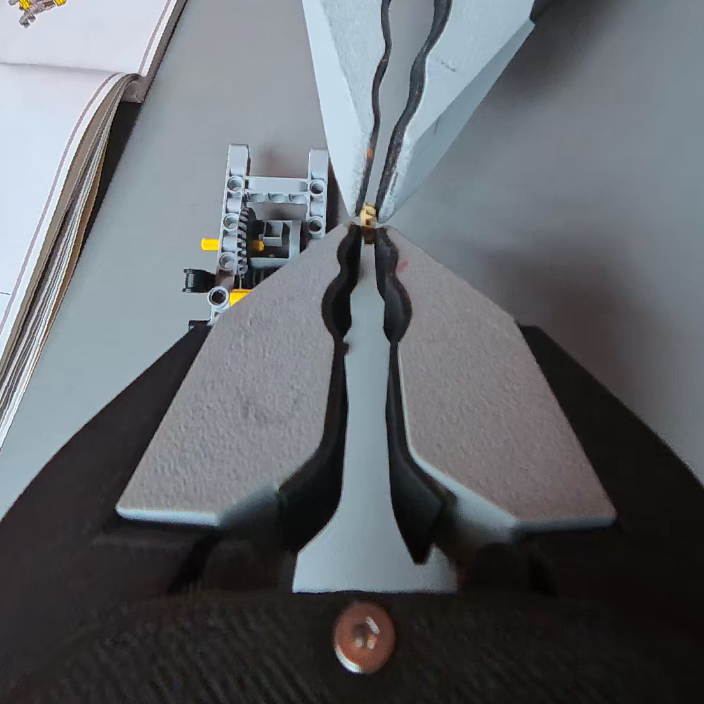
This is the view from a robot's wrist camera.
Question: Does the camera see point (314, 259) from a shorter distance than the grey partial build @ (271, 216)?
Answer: yes

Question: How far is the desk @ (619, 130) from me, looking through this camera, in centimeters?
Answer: 18.6

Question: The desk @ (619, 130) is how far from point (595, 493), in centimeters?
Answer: 17.4

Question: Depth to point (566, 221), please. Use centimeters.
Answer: 18.4

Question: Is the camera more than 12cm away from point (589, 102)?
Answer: yes

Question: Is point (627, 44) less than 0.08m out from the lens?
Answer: no

